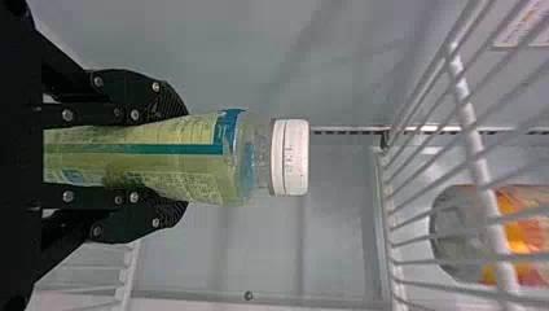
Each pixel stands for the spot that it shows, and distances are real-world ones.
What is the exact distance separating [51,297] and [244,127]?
1.095ft

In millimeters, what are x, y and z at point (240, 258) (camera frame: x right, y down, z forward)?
(-45, 121, 326)

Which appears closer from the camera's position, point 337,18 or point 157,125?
point 157,125

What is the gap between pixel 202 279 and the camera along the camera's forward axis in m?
0.32

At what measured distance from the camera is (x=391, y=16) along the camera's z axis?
0.18m

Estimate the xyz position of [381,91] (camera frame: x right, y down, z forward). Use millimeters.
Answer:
(95, -58, 260)

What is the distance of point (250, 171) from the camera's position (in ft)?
0.46

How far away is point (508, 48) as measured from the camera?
0.20 metres

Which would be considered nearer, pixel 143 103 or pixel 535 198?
pixel 143 103

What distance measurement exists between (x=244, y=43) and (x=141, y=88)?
0.10m

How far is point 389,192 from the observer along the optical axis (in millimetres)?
312

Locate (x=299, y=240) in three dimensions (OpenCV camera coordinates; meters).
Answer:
(0.024, 0.101, 0.330)

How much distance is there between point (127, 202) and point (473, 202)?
182 mm

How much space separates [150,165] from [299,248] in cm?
23.1

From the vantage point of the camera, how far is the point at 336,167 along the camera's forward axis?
35.3cm

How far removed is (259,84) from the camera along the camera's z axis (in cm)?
26.0

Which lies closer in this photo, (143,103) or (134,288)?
(143,103)

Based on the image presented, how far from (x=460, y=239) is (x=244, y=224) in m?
0.23

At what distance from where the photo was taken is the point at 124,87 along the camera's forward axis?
5.18 inches

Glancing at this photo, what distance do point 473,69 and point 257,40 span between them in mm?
176

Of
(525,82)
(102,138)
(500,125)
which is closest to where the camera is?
(525,82)

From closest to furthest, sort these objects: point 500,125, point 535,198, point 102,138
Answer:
point 102,138, point 535,198, point 500,125

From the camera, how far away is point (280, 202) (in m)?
0.34
